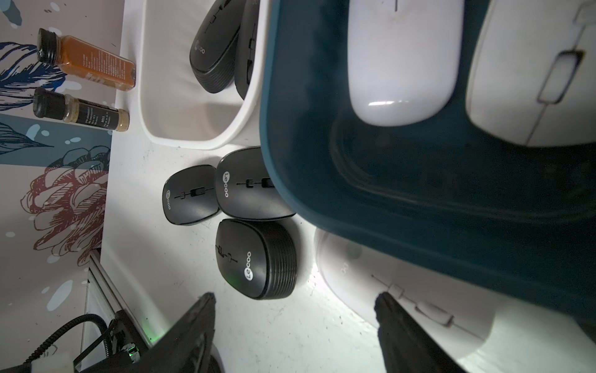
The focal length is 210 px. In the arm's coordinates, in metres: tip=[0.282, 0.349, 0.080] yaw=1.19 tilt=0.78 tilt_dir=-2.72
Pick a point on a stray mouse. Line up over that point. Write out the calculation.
Stray mouse: at (255, 250)
Where the gripper would land: (333, 278)
Gap right in the image ≈ -0.064 m
Gap up in the image ≈ 0.007 m
Image right, in the arm's axes = (cos(yaw), sin(yaw)) = (cos(1.19), sin(1.19)) = (0.372, 0.928)
Image up, in the arm's axes = (-sin(yaw), cos(yaw)) = (-0.928, 0.372)
Move = gap right × image right + gap up × image up = -0.064 × (0.372, 0.928) + 0.007 × (-0.928, 0.372) = (-0.030, -0.057) m
Target = tip + move = (0.282, 0.349) + (-0.030, -0.057) = (0.252, 0.292) m
Distance to move = √((-0.030)² + (-0.057)²) = 0.064 m
Already lined up (within 0.02 m)? 0.064 ≥ 0.02, so no
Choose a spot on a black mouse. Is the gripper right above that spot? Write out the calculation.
Black mouse: at (249, 198)
Where the gripper would land: (333, 278)
Gap right in the image ≈ -0.073 m
Gap up in the image ≈ 0.043 m
Image right, in the arm's axes = (cos(yaw), sin(yaw)) = (cos(1.19), sin(1.19)) = (0.372, 0.928)
Image up, in the arm's axes = (-sin(yaw), cos(yaw)) = (-0.928, 0.372)
Move = gap right × image right + gap up × image up = -0.073 × (0.372, 0.928) + 0.043 × (-0.928, 0.372) = (-0.067, -0.052) m
Target = tip + move = (0.282, 0.349) + (-0.067, -0.052) = (0.215, 0.297) m
Distance to move = √((-0.067)² + (-0.052)²) = 0.085 m
Lined up (within 0.02 m)? 0.085 ≥ 0.02, so no
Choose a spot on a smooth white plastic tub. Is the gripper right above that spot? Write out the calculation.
Smooth white plastic tub: at (193, 118)
Where the gripper would land: (333, 278)
Gap right in the image ≈ -0.167 m
Gap up in the image ≈ 0.124 m
Image right, in the arm's axes = (cos(yaw), sin(yaw)) = (cos(1.19), sin(1.19)) = (0.372, 0.928)
Image up, in the arm's axes = (-sin(yaw), cos(yaw)) = (-0.928, 0.372)
Move = gap right × image right + gap up × image up = -0.167 × (0.372, 0.928) + 0.124 × (-0.928, 0.372) = (-0.177, -0.109) m
Target = tip + move = (0.282, 0.349) + (-0.177, -0.109) = (0.105, 0.240) m
Distance to move = √((-0.177)² + (-0.109)²) = 0.208 m
Lined up (within 0.02 m)? 0.208 ≥ 0.02, so no
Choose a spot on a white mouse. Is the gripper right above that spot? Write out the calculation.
White mouse: at (404, 35)
Where the gripper would land: (333, 278)
Gap right in the image ≈ 0.040 m
Gap up in the image ≈ 0.123 m
Image right, in the arm's axes = (cos(yaw), sin(yaw)) = (cos(1.19), sin(1.19)) = (0.372, 0.928)
Image up, in the arm's axes = (-sin(yaw), cos(yaw)) = (-0.928, 0.372)
Move = gap right × image right + gap up × image up = 0.040 × (0.372, 0.928) + 0.123 × (-0.928, 0.372) = (-0.099, 0.083) m
Target = tip + move = (0.282, 0.349) + (-0.099, 0.083) = (0.183, 0.432) m
Distance to move = √((-0.099)² + 0.083²) = 0.129 m
Lined up (within 0.02 m)? 0.129 ≥ 0.02, so no
